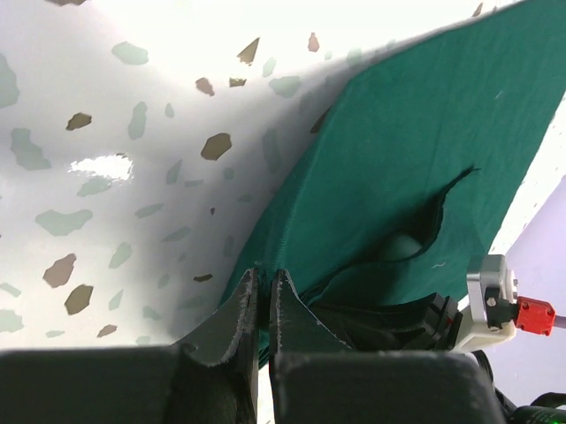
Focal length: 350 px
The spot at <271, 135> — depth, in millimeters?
It's about 206 millimeters away.
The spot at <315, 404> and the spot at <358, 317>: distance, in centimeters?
About 29.1 centimeters.
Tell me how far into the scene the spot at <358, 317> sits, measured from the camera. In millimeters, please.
305 millimeters from the camera.
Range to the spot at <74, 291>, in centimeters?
18.1 centimeters from the camera.
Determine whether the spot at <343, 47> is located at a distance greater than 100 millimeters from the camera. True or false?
True
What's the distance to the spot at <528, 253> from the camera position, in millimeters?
Around 828 millimeters.
